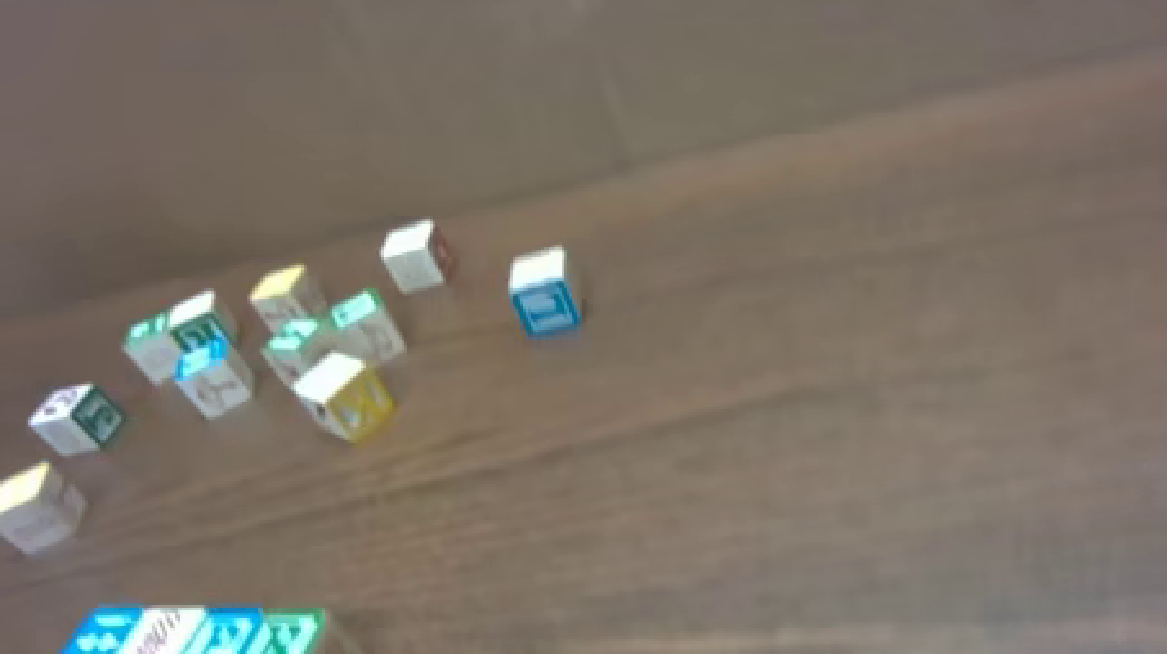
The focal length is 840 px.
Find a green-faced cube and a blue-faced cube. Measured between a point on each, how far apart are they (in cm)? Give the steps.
Green-faced cube: pixel (78, 418), depth ≈ 49.2 cm
Blue-faced cube: pixel (542, 287), depth ≈ 42.4 cm
Offset in the image plane ≈ 29.2 cm
Depth offset = 49.2 − 42.4 = 6.8 cm
Distance = √(offset in the image plane² + depth offset²) = √(29.2² + 6.8²) = 30.0 cm
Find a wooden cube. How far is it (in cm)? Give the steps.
Pixel: (32, 508)
Edge pixels: (4, 481), (68, 537)
Apparent span = √((68 − 4)² + (537 − 481)²) = 85 px
Actual span ≈ 4.3 cm
Distance = focal length × actual span / apparent span = 840 × 4.3 / 85 = 42.5 cm
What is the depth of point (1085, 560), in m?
0.254
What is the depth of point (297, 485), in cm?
41.4
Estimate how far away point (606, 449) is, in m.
0.361
